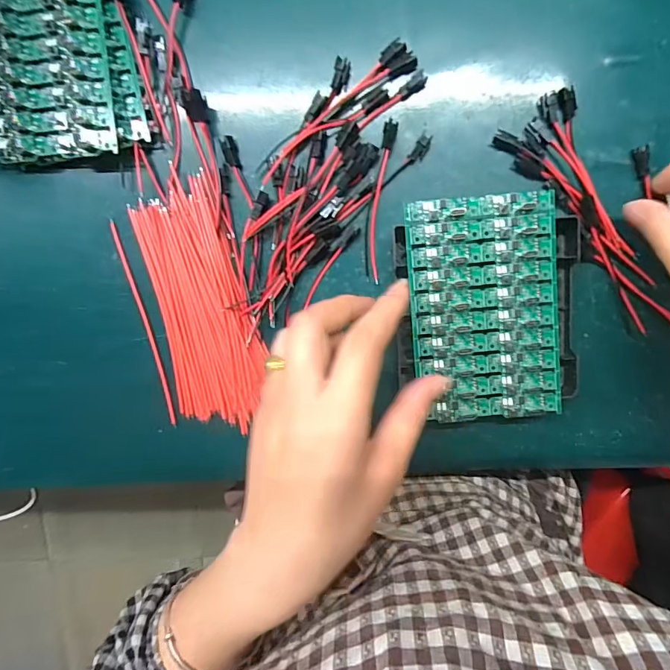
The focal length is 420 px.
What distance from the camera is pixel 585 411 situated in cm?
28.4

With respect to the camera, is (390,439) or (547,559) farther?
(547,559)

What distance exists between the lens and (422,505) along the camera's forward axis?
12.86 inches

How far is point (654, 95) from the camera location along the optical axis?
0.251 metres

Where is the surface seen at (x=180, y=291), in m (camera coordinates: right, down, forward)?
(-0.101, -0.029, 0.294)

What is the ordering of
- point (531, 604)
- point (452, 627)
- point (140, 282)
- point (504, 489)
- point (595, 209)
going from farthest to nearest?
point (504, 489), point (140, 282), point (595, 209), point (531, 604), point (452, 627)

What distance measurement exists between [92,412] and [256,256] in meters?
0.441

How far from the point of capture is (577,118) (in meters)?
0.257

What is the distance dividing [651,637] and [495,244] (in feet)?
0.735

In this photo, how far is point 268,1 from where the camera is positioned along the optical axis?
0.270 meters

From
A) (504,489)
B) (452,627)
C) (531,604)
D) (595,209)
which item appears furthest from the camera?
(504,489)

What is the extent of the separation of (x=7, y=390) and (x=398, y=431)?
19.21 inches

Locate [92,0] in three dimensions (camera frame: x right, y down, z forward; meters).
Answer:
(-0.141, -0.198, 0.264)

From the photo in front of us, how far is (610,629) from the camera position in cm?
21.0

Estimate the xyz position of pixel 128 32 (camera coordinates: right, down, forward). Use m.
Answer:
(-0.123, -0.184, 0.270)

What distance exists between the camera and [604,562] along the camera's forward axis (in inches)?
21.97

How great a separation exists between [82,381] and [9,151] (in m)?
0.370

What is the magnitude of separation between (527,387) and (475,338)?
47mm

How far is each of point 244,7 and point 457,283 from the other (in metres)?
0.219

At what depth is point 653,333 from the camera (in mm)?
272

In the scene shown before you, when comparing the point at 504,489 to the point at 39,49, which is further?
the point at 504,489

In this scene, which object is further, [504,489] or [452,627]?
[504,489]

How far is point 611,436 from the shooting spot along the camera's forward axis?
0.933 feet
